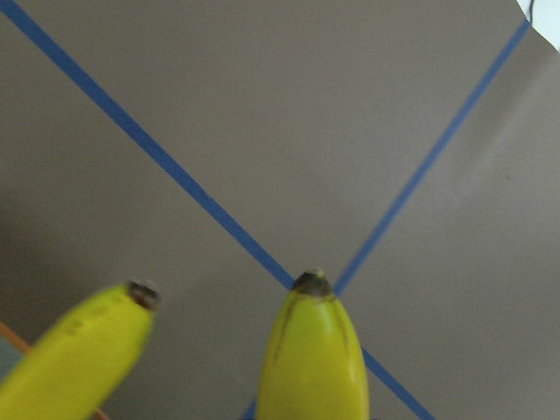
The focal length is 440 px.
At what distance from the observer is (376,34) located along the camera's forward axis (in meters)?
0.399

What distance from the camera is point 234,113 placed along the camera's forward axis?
34.5 centimetres

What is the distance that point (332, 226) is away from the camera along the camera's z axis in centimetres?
37.1

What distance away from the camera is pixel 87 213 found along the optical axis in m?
0.302

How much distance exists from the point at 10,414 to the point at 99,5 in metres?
0.276

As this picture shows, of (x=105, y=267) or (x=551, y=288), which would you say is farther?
(x=551, y=288)

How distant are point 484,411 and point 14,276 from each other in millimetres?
418

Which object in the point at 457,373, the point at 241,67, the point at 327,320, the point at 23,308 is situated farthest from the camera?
the point at 457,373

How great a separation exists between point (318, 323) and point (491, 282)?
354mm

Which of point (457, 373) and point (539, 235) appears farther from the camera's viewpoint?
point (539, 235)

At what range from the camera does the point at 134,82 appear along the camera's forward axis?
1.044 feet

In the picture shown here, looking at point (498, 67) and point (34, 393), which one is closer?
point (34, 393)

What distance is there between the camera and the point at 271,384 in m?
0.136

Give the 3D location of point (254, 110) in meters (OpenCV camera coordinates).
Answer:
(-0.020, -0.080, 0.351)

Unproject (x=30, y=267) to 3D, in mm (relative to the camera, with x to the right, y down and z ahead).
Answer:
(-164, 38, 287)

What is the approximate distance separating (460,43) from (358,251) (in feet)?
0.776

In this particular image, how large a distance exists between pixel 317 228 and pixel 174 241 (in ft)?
0.384

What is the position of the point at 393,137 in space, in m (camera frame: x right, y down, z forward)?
(0.104, -0.066, 0.399)

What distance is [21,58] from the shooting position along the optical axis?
0.292 m

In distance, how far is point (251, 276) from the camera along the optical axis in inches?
13.45

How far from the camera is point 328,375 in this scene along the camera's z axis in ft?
0.432

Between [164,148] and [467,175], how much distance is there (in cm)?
28.8

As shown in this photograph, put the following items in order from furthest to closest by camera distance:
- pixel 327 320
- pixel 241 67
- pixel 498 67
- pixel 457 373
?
1. pixel 498 67
2. pixel 457 373
3. pixel 241 67
4. pixel 327 320
